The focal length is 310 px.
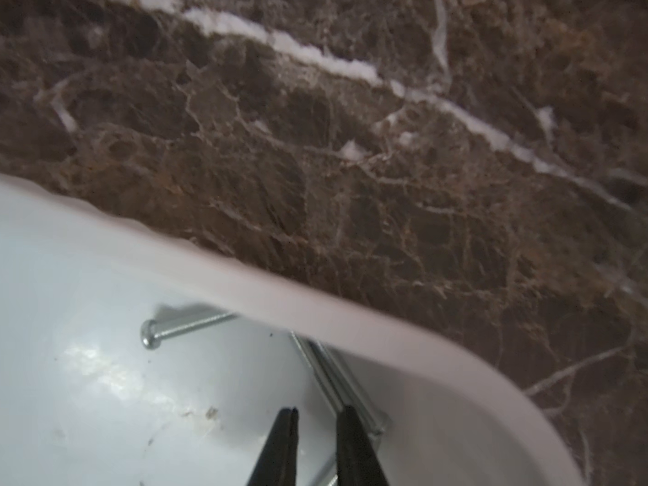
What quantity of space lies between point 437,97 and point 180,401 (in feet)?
0.435

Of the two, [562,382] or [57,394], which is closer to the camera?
[57,394]

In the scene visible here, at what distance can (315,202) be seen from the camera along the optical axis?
0.107m

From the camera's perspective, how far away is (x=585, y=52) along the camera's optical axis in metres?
0.116

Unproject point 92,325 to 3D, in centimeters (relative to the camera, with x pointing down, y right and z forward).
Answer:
(2.6, -7.7, 9.8)

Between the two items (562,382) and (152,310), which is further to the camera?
(562,382)

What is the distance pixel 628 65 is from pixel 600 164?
0.112ft

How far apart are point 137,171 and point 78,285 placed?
40mm

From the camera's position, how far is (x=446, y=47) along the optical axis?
11.0 centimetres

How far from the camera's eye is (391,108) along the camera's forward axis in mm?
109

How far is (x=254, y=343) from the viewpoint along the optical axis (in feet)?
0.344

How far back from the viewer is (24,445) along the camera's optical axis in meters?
0.098

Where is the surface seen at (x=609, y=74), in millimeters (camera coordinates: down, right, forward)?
(-57, 103, 117)

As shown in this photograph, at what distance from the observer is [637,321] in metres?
0.124

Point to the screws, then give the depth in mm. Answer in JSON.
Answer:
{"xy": [186, 326], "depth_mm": 102}

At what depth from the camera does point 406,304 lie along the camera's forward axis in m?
0.113

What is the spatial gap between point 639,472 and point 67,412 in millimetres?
220
